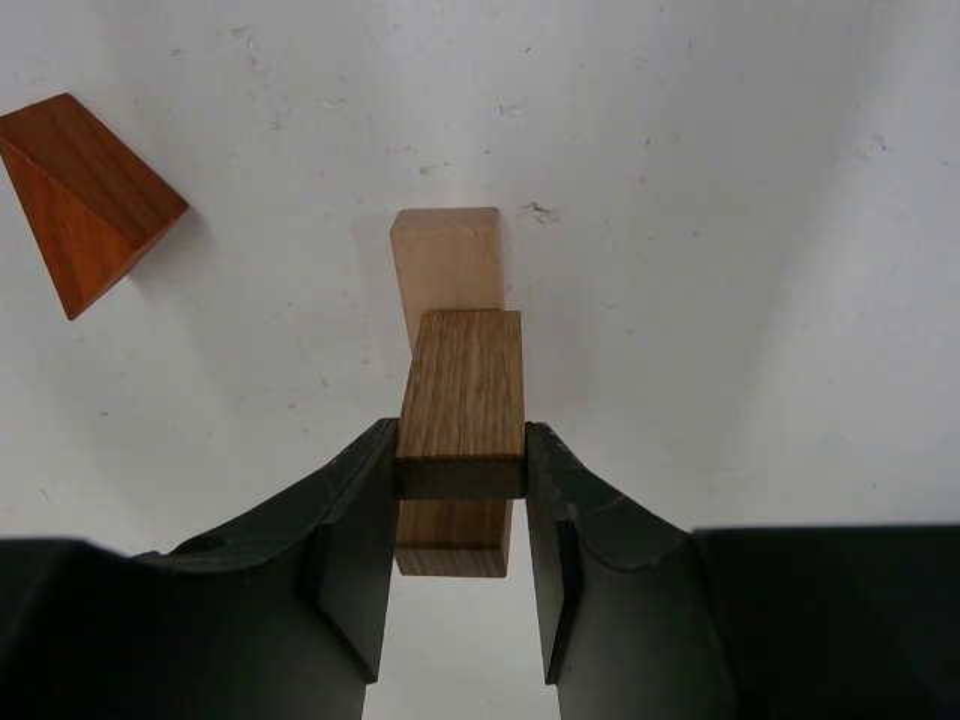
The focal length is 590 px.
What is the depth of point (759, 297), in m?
0.179
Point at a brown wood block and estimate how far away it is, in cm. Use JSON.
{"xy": [98, 209], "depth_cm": 15.3}
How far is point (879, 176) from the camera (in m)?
0.153
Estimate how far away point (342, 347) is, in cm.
20.8
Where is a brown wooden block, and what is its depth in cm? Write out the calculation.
Location: (461, 441)
Edges: (404, 405), (522, 405)
Size in pixels = 522 - 404 = 118 px
Physical size ≈ 2.9 cm
Depth = focal length × physical size / size in pixels = 590 × 2.9 / 118 = 14.5 cm
